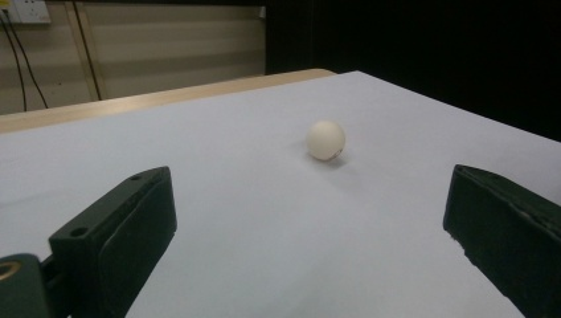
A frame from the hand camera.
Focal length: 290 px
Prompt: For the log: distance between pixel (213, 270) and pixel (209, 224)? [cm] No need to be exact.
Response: Roughly 4 centimetres in a straight line.

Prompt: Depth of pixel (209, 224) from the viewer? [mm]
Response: It's about 211 millimetres away.

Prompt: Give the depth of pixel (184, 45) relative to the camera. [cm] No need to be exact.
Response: That's 140 centimetres.

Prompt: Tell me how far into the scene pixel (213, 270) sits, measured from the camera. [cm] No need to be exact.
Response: The camera is 18 centimetres from pixel (213, 270).

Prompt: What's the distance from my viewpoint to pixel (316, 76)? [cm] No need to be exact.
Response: 59 centimetres from the camera.

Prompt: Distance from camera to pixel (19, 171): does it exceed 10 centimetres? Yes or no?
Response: Yes

